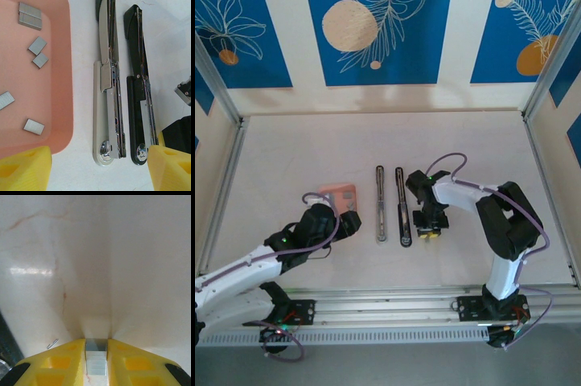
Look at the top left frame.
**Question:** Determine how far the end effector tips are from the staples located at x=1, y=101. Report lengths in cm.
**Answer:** about 12 centimeters

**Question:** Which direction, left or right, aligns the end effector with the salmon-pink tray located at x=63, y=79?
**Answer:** left

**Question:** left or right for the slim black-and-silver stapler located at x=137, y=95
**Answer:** right

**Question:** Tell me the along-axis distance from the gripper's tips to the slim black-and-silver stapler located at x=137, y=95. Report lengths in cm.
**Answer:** about 18 centimeters

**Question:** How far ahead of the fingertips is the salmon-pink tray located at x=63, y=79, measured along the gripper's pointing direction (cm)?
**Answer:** about 10 centimeters

